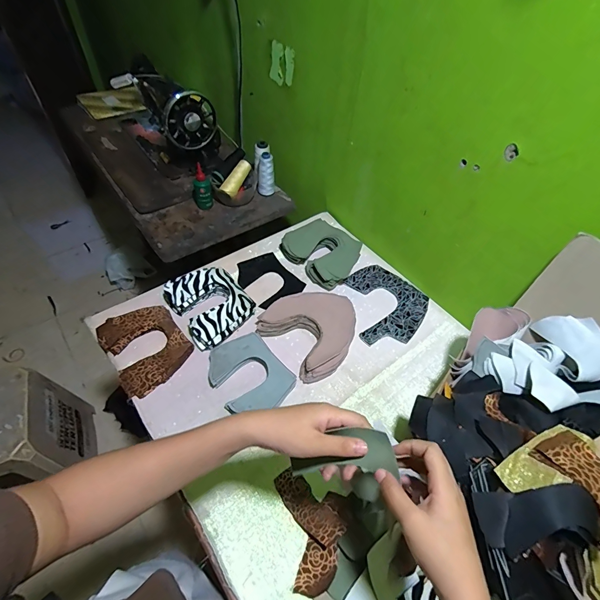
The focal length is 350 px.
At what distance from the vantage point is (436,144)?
0.597 m

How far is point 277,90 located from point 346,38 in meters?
0.261

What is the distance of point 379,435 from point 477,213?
44.0 centimetres

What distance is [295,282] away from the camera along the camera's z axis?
78.2 centimetres

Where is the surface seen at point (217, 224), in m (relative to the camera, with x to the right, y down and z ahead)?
(-0.207, -0.188, 0.871)

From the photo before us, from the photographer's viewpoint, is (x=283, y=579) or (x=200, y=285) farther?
(x=200, y=285)

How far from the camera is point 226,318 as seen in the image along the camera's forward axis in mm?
659

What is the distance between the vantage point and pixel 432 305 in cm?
74.5

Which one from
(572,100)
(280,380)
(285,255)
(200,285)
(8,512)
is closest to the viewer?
(8,512)

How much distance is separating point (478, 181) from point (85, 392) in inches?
55.97

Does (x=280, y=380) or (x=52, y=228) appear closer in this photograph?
(x=280, y=380)

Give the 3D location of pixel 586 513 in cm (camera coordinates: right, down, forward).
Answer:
(29.8, 22.2, 36.2)

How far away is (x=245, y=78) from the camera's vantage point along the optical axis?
0.921m

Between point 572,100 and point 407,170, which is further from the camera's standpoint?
point 407,170

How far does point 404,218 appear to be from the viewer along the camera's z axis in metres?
0.734

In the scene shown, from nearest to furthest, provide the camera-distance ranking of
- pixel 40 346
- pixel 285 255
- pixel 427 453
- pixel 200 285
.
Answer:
pixel 427 453 < pixel 200 285 < pixel 285 255 < pixel 40 346

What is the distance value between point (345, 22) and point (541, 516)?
31.56 inches

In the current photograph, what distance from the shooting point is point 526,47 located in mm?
441

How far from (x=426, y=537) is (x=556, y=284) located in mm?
418

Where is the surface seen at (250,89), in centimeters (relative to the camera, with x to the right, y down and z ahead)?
(-13.4, -57.0, 94.2)

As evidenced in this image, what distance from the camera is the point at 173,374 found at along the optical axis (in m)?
0.619

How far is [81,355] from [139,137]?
892 mm

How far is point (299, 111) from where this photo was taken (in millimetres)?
857
